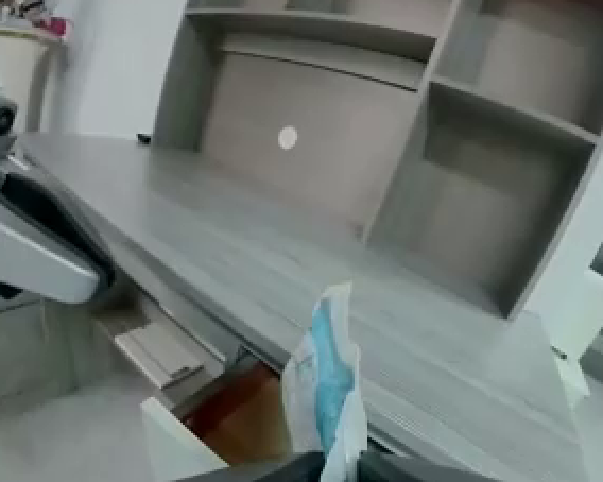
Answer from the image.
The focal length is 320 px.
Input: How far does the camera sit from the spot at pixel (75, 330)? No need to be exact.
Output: I'd say 77 cm.
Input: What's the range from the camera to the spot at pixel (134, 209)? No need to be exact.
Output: 36 cm.
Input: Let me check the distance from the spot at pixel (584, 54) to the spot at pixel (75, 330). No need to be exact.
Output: Roughly 126 cm.
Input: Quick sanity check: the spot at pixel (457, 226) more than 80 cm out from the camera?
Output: no
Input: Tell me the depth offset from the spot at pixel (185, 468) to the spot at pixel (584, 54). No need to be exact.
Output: The gap is 20 cm.
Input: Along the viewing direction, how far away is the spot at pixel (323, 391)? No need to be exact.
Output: Around 10 cm.
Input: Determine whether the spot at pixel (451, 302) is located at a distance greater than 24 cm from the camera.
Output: yes
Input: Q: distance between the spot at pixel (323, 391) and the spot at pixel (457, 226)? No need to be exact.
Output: Straight line: 51 cm.
